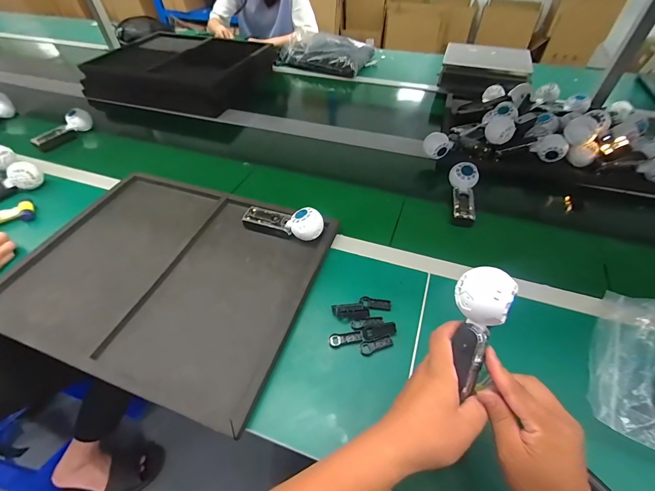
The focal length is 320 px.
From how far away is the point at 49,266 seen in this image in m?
0.624

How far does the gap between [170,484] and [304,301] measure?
0.962m

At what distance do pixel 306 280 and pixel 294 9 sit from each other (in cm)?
153.3

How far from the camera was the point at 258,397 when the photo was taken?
0.453m

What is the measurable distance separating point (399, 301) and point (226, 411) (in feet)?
1.050

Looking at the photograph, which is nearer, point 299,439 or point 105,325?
point 299,439

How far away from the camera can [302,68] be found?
130.7 cm

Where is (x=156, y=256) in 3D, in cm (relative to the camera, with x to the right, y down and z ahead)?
(-34.5, 2.3, 63.7)

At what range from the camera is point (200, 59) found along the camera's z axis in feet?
4.009

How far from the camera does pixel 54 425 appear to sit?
3.524ft

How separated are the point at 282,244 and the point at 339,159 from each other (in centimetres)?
51.1

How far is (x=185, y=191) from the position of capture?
742 millimetres

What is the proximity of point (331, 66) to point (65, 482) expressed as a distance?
161.7 cm

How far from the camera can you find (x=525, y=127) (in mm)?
836

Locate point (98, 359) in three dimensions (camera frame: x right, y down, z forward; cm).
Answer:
(-35.4, 17.7, 48.8)

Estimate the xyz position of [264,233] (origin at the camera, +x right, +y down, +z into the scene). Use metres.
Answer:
(-0.130, -0.025, 0.646)

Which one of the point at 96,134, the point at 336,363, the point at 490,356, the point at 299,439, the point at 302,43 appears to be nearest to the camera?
the point at 490,356

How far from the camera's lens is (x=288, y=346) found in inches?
19.80

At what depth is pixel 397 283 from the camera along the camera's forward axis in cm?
58.8

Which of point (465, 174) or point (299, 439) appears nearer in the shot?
point (299, 439)

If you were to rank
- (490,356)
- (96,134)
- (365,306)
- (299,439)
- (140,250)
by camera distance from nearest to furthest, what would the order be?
1. (490,356)
2. (299,439)
3. (365,306)
4. (140,250)
5. (96,134)

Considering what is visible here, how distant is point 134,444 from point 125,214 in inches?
31.54
